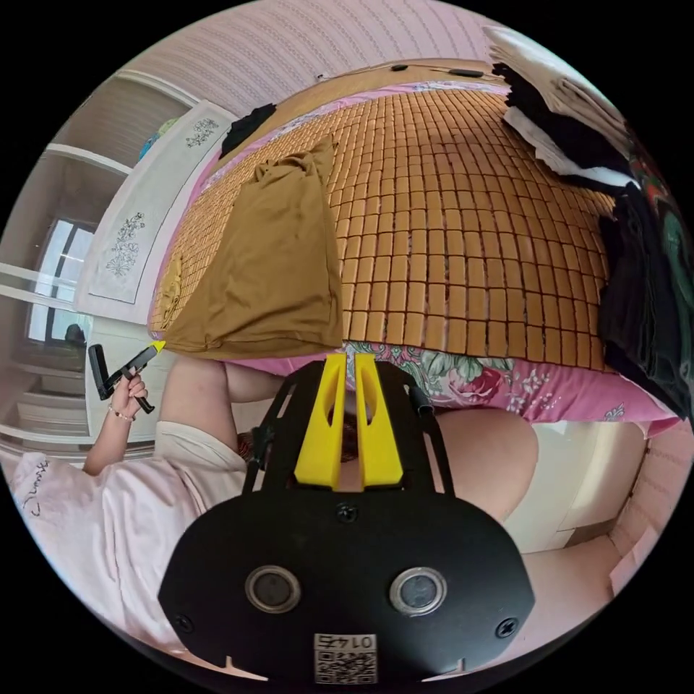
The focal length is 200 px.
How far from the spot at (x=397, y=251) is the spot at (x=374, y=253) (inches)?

1.3 inches.

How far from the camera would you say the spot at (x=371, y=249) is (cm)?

26.3 centimeters.

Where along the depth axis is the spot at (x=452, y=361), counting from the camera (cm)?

20.9 centimeters.

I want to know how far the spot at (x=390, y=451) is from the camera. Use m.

0.065 meters.

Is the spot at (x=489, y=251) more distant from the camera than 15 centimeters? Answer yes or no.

Yes.

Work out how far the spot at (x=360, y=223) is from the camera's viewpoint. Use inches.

10.9 inches.

